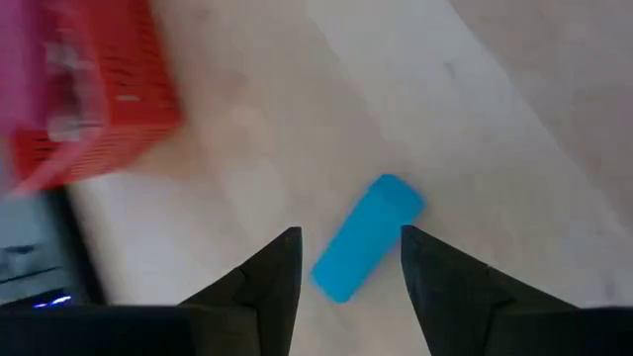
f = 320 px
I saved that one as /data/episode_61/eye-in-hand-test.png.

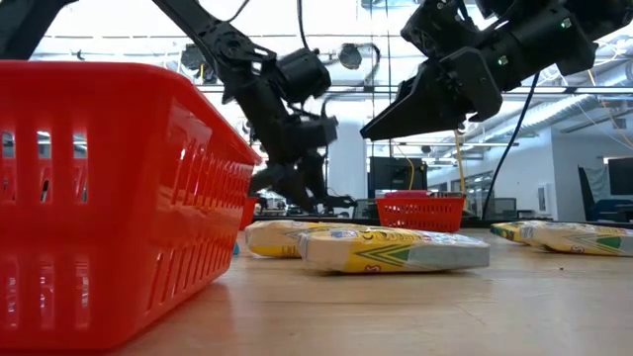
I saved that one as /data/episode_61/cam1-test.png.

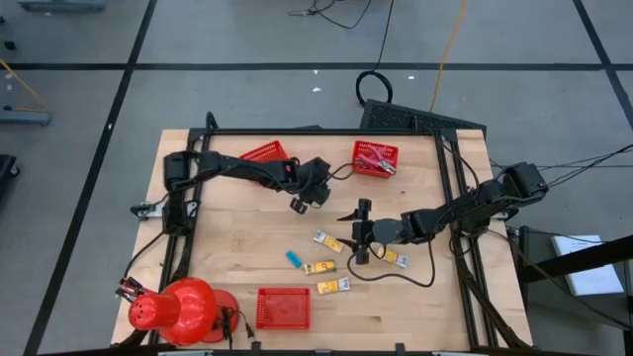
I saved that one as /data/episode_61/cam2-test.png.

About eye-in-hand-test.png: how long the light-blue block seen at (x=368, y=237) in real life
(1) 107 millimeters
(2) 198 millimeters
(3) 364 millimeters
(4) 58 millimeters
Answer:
(4) 58 millimeters
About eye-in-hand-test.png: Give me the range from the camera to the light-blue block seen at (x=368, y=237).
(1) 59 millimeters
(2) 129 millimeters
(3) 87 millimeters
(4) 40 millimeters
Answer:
(2) 129 millimeters
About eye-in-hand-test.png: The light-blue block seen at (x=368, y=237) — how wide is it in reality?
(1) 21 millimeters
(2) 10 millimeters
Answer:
(1) 21 millimeters
